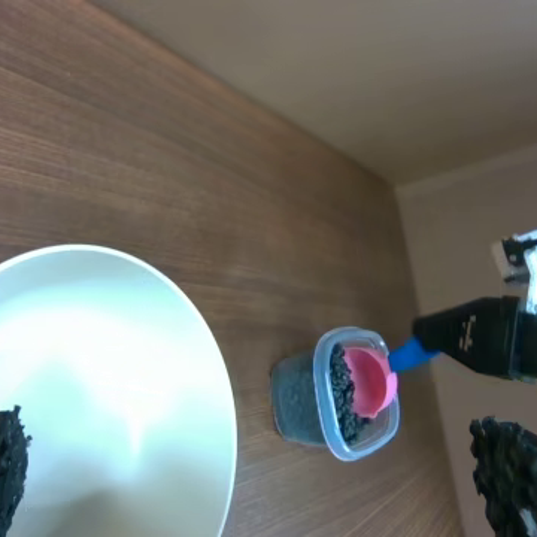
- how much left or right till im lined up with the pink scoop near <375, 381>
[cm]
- right by 11.7 cm
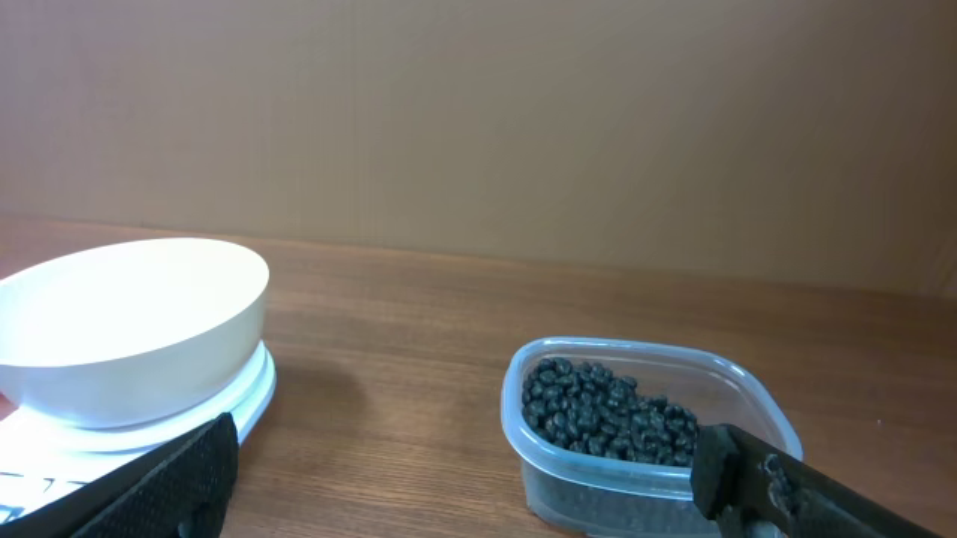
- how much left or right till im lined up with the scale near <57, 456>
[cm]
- left by 24.6 cm
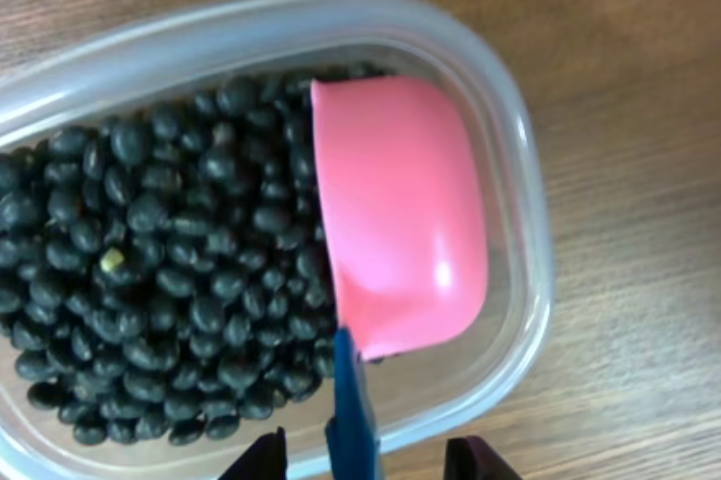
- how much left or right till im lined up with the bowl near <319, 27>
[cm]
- left by 1.2 cm
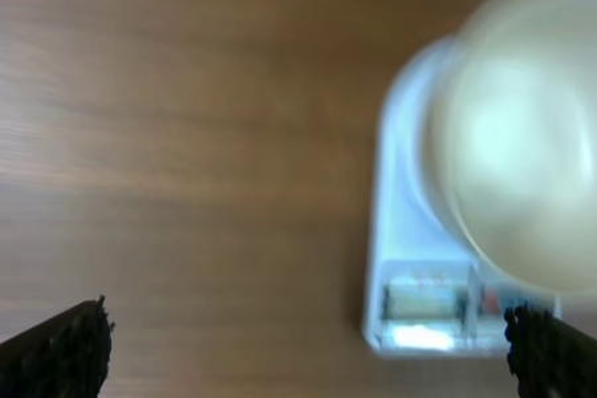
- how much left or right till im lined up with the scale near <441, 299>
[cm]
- right by 8.4 cm
